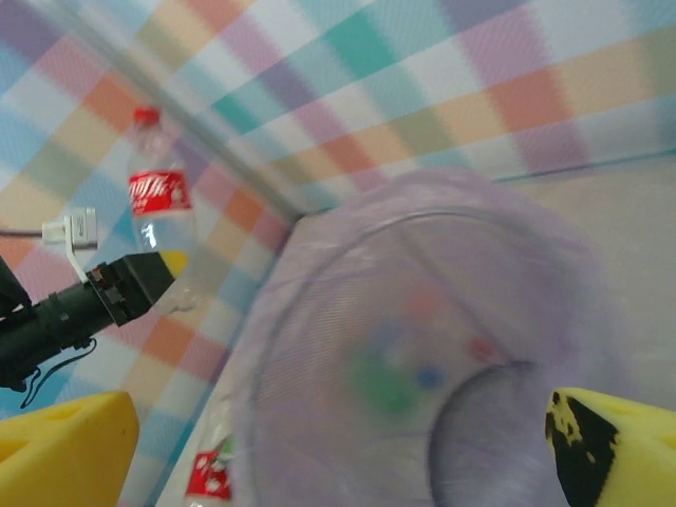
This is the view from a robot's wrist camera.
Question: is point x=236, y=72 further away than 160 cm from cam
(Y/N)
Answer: N

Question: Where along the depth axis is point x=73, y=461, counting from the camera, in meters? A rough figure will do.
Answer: 0.07

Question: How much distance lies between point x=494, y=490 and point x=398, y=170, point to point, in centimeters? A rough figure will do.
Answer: 55

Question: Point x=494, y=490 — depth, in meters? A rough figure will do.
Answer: 0.43

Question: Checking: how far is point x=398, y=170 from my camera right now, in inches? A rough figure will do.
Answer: 31

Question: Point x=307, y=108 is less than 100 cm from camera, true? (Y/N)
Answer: Y

